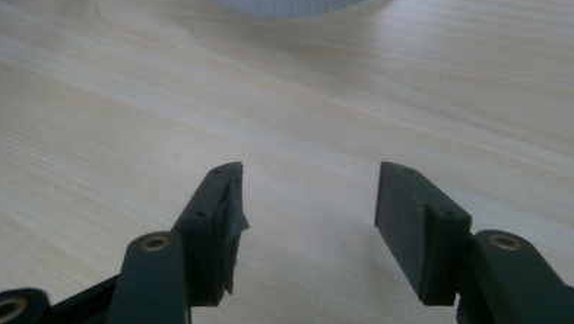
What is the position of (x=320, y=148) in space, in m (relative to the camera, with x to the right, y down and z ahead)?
(0.016, -0.007, 0.153)

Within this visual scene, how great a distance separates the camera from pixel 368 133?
0.497 ft

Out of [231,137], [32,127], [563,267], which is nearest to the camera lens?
[563,267]

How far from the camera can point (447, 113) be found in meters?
0.149

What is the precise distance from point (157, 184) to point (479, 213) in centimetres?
14.7

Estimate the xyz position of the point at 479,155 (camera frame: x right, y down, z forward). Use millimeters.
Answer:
(84, -3, 139)

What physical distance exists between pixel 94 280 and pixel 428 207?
0.147 meters

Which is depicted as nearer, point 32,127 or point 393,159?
point 393,159

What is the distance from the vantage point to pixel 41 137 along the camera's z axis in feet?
0.604

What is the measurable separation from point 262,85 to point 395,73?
69 millimetres

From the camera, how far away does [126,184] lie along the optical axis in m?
0.162

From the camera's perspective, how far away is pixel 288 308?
4.98 inches

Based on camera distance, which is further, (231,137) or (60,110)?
(60,110)

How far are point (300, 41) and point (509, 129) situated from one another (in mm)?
113

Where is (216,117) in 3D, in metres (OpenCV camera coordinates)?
(-0.038, -0.024, 0.170)

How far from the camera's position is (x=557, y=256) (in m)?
0.120

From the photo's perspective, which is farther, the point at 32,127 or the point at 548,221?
the point at 32,127

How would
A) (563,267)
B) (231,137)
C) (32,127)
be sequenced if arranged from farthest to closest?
(32,127)
(231,137)
(563,267)

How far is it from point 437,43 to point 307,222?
11.5cm

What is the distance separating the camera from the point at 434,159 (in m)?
0.142

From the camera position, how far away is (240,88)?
175mm

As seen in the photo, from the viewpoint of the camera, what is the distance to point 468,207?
0.131 metres

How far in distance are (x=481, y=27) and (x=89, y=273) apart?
0.751 feet
